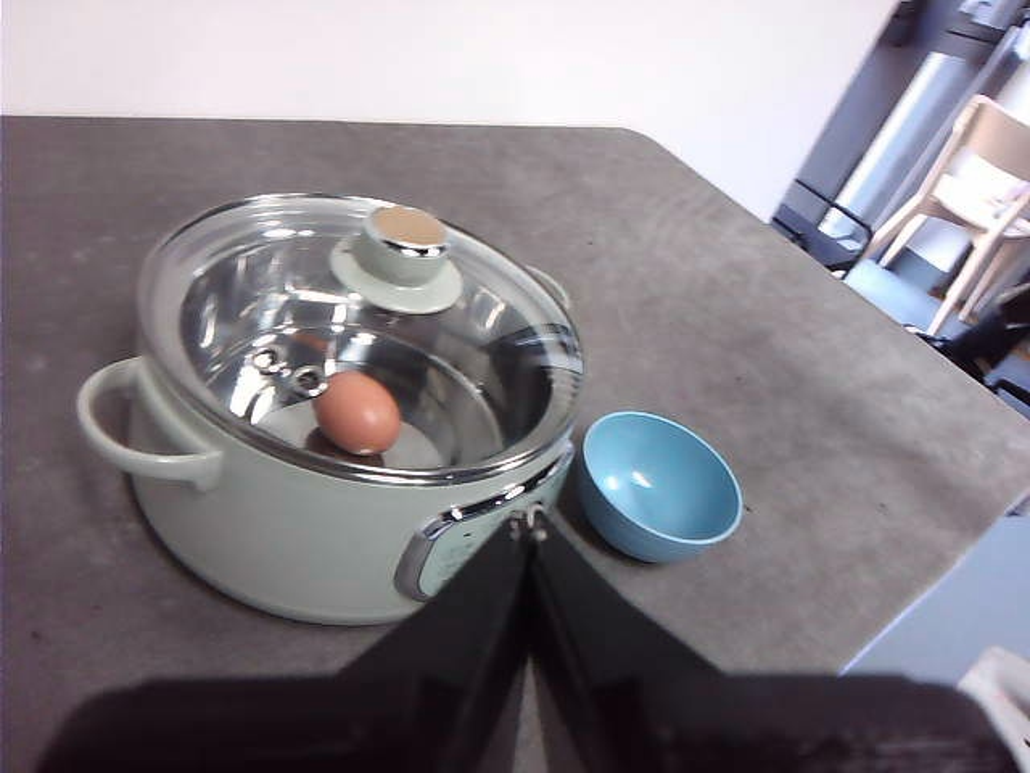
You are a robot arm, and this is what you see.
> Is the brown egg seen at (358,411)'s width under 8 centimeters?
yes
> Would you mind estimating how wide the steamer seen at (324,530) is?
20.8 centimeters
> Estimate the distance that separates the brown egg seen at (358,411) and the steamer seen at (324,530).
10.1 centimeters
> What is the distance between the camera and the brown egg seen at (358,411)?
42.0 centimeters
